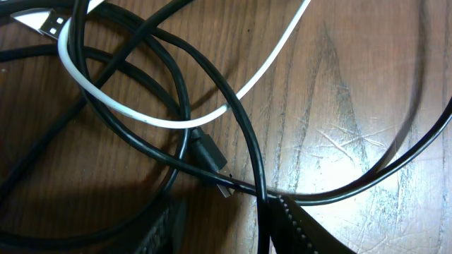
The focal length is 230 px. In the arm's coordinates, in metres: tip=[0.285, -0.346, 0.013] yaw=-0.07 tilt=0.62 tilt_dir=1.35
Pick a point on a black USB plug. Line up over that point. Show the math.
Black USB plug: pixel (212, 161)
Where the gripper would land: (221, 200)
Offset right in the image ≈ -0.005 m
Offset up in the image ≈ 0.019 m
Image right, in the arm's axes = (cos(yaw), sin(yaw)) = (cos(-0.07), sin(-0.07)) = (0.998, -0.070)
Image up, in the arm's axes = (-sin(yaw), cos(yaw)) = (0.070, 0.998)
Move = offset right × image right + offset up × image up = -0.005 × (0.998, -0.070) + 0.019 × (0.070, 0.998) = (-0.004, 0.019) m
Target = tip + move = (0.285, -0.346) + (-0.004, 0.019) = (0.281, -0.327) m
Distance to move = √((-0.004)² + 0.019²) = 0.019 m
Lined up before moving (within 0.02 m)? 0.019 < 0.02, so yes
